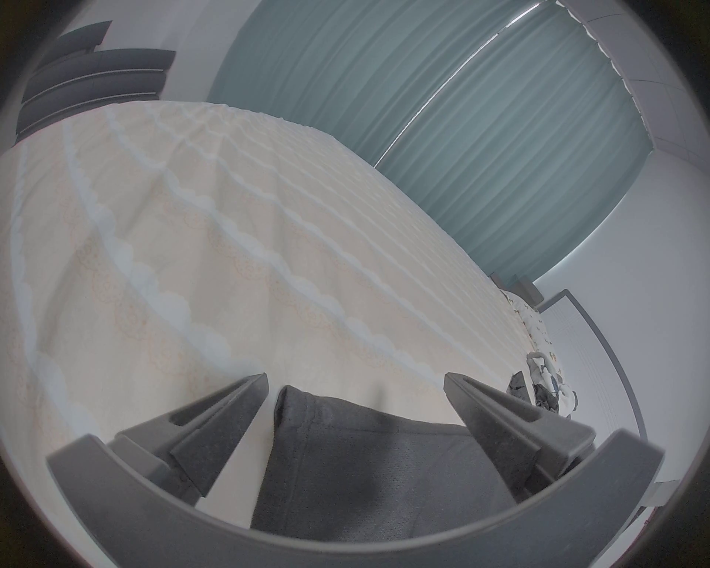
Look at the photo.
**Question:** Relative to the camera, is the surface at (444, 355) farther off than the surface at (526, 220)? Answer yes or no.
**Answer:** No

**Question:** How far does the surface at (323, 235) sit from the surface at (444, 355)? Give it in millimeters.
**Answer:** Somewhere around 207 mm.

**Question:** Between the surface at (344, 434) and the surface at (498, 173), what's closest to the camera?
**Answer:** Going with the surface at (344, 434).

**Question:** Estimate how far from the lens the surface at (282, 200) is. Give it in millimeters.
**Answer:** The depth is 212 mm.

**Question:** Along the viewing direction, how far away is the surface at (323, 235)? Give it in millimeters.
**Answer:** Roughly 219 mm.

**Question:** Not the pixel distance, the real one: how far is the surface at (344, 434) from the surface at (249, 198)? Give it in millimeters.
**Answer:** Straight line: 221 mm.

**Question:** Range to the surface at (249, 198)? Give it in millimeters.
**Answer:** Close to 177 mm.

